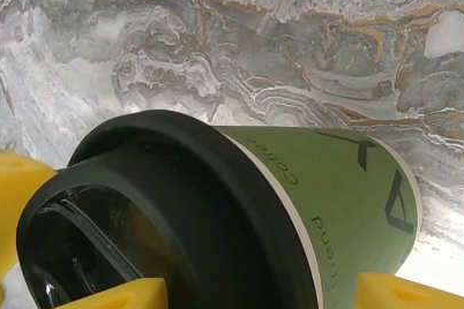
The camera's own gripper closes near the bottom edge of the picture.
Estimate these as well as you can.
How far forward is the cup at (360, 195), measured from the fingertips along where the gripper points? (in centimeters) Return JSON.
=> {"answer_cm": 3.9}
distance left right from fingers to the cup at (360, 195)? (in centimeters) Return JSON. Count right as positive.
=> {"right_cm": 2.8}
